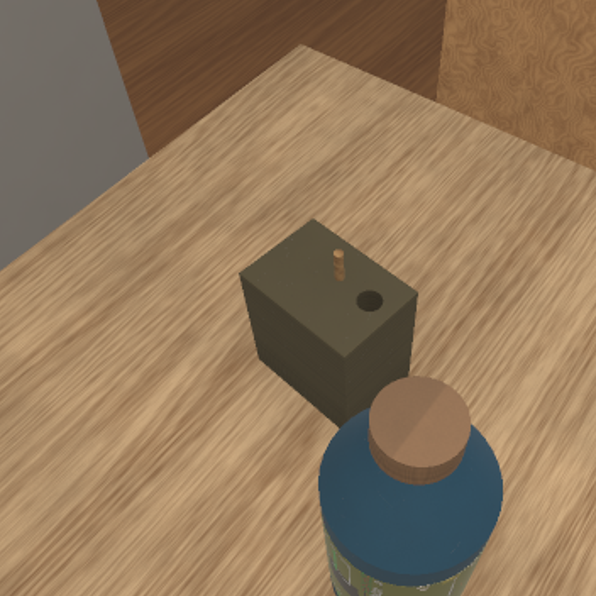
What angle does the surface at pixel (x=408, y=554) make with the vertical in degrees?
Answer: 33
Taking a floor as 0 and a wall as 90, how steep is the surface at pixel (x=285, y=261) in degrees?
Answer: 0
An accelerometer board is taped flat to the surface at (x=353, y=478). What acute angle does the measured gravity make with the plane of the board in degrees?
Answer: 33
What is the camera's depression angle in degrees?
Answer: 52
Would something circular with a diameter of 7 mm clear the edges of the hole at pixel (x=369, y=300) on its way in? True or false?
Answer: true
